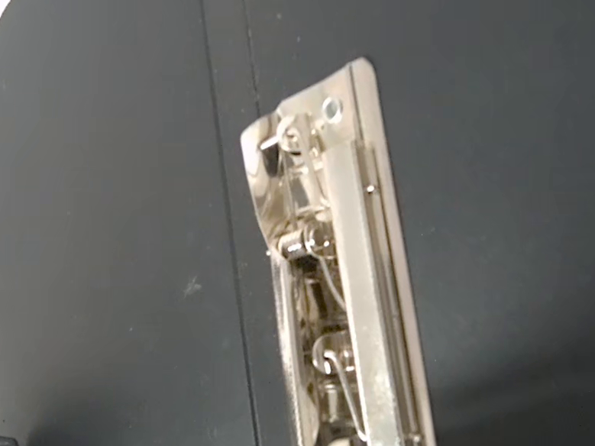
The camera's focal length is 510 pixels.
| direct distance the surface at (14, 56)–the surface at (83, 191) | 9 cm |
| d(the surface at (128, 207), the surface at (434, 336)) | 12 cm |
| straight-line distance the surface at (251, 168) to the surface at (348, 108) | 3 cm |
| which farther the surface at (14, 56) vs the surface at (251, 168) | The surface at (14, 56) |
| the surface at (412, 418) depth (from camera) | 10 cm |
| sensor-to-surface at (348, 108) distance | 12 cm |
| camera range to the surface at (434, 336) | 10 cm |
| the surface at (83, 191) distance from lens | 20 cm |
